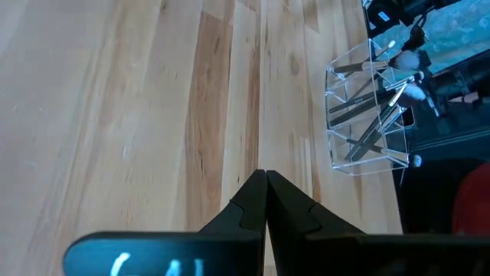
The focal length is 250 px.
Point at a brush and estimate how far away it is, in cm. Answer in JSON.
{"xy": [410, 95], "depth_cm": 27.6}
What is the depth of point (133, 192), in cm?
19.6
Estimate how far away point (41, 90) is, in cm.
17.8
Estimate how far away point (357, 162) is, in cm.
35.6
